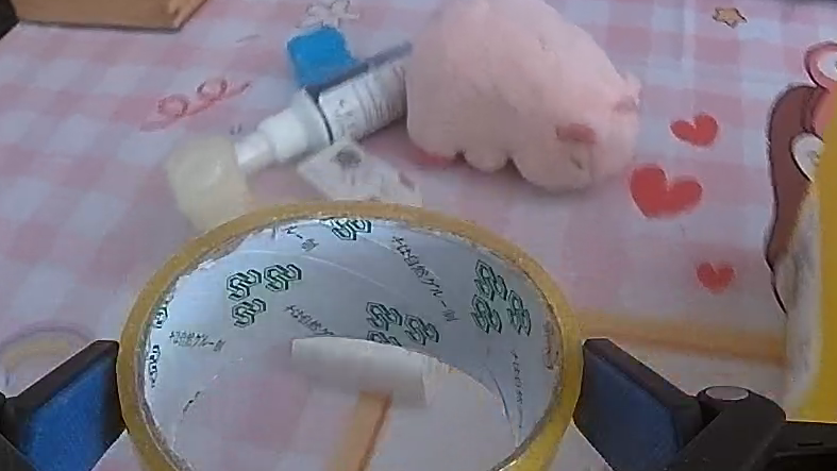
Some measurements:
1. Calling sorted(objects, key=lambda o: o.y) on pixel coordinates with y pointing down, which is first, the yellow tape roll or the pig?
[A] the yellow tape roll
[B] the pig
[B] the pig
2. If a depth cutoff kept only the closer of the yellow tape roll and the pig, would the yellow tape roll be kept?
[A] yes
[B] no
[A] yes
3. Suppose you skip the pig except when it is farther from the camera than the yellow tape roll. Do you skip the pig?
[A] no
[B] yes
[A] no
